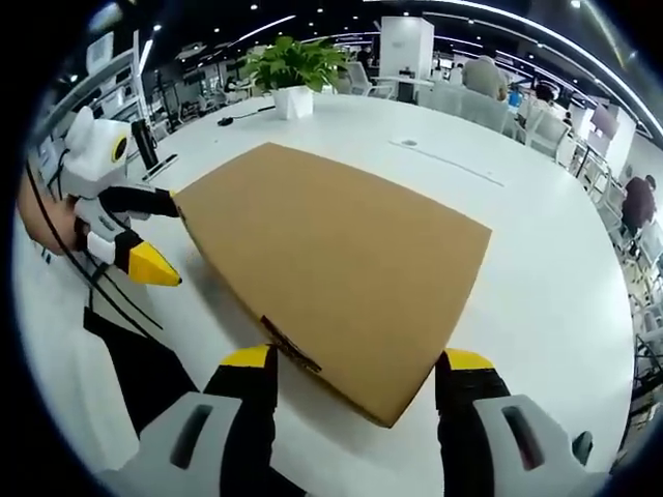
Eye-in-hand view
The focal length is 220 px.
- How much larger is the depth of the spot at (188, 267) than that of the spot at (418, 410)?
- The spot at (188, 267) is farther by 4.0 inches.
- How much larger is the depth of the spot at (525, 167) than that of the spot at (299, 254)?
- The spot at (525, 167) is farther by 13.5 inches.
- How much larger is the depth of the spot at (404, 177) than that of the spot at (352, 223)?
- The spot at (404, 177) is farther by 8.9 inches.
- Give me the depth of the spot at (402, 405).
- I'd say 2.9 inches.
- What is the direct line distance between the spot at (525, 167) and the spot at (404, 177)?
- That's roughly 19.0 inches.
